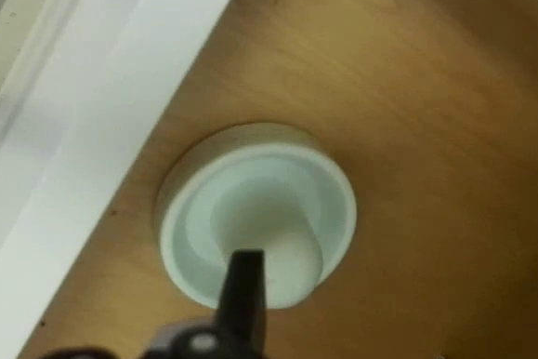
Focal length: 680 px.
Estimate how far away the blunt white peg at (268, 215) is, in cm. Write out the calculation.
True size ≈ 10.2 cm
Endpoints: (156, 212), (356, 218)
Apparent size = √((356 − 156)² + (218 − 212)²) = 200 px
Depth = focal length × true size / apparent size = 680 × 10.2 / 200 = 34.7 cm
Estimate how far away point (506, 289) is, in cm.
45.9
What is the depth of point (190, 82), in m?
0.31
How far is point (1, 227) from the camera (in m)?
0.20
